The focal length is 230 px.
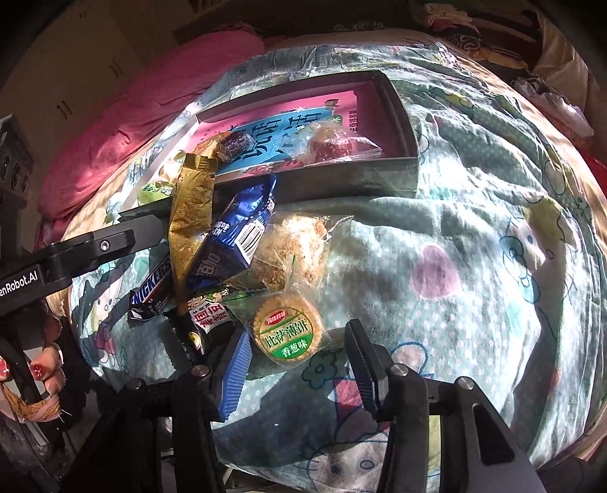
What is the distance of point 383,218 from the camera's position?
0.470 ft

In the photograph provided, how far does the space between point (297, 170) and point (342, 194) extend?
35 mm

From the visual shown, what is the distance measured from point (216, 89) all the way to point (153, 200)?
49.8 centimetres

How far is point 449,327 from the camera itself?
100mm

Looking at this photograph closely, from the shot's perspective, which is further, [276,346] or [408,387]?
[276,346]

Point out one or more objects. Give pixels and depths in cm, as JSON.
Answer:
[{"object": "blue wrapper", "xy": [233, 242], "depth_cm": 11.3}, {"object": "round green-labelled cracker pack", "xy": [287, 328], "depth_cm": 10.6}, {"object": "rumpled pale green cartoon quilt", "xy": [455, 246], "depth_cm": 11.8}]

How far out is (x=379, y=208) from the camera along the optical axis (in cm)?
14.2

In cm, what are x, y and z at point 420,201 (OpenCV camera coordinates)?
(7.6, -4.0, 13.1)

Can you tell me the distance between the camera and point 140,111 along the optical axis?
454mm

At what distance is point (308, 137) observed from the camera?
0.517ft

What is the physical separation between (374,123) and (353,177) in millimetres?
108

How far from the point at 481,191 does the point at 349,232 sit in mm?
115

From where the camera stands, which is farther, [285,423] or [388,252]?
[388,252]

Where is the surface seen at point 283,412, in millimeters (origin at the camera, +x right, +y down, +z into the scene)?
(-10, 82, 111)

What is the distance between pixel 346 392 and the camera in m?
0.106

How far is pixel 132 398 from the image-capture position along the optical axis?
5.5 cm

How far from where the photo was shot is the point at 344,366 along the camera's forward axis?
4.47 inches

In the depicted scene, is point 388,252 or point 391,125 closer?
point 388,252
